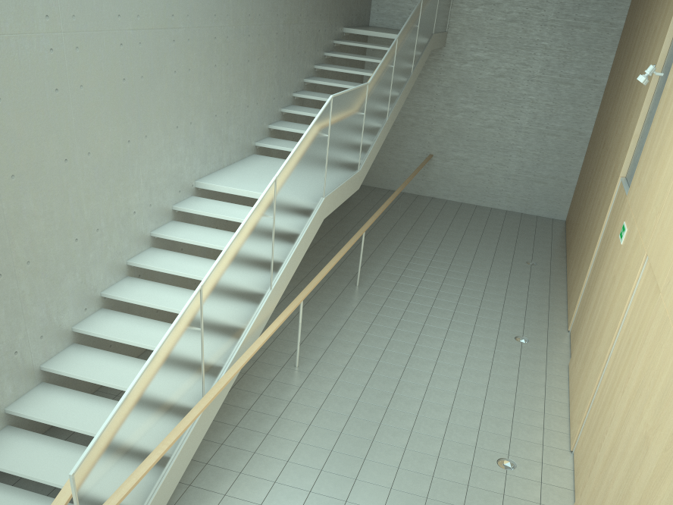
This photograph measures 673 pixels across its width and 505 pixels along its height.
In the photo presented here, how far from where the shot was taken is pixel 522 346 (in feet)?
27.3

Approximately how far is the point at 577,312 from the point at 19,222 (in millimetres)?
6725

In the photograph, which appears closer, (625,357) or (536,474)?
(625,357)

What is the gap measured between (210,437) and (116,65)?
3.33 meters

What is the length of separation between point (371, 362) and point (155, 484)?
11.6 feet

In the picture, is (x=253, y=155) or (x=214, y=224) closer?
(x=214, y=224)

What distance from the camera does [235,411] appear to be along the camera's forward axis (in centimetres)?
625

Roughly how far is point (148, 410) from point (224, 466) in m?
1.43

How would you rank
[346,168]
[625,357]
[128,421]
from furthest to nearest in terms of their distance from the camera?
[346,168], [625,357], [128,421]

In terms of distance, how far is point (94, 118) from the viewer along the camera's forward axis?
599 cm

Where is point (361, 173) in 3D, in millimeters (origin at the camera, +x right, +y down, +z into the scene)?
(333, -989, 9104)

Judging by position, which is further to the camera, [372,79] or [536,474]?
[372,79]

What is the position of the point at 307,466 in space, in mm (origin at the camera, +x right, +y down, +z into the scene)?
(-263, 1869, 5510)

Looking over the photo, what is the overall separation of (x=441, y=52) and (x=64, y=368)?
426 inches

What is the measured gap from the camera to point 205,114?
26.2 ft

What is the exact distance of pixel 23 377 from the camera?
532 centimetres

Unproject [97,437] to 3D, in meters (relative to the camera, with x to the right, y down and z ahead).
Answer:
(-1.42, 1.06, 3.66)

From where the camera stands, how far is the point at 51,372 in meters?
5.66

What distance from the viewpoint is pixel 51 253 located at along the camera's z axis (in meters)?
5.55

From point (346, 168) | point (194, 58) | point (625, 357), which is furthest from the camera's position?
point (346, 168)

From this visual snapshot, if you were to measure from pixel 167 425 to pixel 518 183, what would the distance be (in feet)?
37.3

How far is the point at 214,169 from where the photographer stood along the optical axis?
8.41 metres

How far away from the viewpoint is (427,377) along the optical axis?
7283 millimetres
